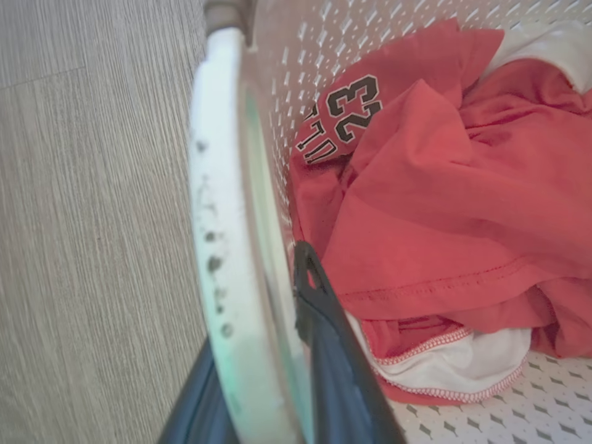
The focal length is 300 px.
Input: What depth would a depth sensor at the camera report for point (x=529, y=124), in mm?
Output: 158
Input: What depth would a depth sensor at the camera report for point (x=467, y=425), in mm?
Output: 148
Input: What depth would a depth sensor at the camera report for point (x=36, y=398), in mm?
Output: 210
